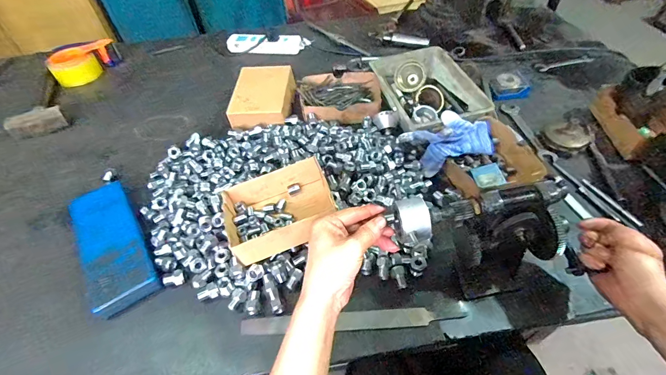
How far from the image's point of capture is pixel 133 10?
203.0 centimetres

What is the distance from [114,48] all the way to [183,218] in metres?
0.70

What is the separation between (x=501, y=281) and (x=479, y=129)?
27.8 centimetres

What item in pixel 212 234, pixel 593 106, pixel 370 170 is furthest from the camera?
pixel 593 106

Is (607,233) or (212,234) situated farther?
(212,234)

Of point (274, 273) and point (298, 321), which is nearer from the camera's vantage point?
point (298, 321)

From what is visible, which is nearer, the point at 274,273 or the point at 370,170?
the point at 274,273

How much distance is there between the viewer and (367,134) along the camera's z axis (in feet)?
2.25

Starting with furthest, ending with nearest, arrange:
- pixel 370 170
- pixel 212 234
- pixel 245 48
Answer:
1. pixel 245 48
2. pixel 370 170
3. pixel 212 234

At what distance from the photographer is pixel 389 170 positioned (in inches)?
23.77

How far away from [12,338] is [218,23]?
197.1cm

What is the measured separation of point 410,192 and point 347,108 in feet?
0.82

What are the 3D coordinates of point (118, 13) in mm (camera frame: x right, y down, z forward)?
(-1289, -1042, 2035)

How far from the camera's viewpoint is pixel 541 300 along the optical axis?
18.59 inches

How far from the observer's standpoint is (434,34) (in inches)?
39.60

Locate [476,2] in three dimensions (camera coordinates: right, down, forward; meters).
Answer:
(0.394, -0.507, 0.931)

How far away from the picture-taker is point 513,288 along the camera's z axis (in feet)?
1.57

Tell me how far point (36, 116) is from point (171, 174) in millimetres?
426

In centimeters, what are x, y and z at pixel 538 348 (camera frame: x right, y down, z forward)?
(60.4, 47.3, 99.8)

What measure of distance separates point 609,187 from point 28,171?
1115 mm

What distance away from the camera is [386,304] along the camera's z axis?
49.0cm

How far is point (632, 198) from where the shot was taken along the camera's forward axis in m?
0.58

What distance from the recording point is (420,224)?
354 millimetres
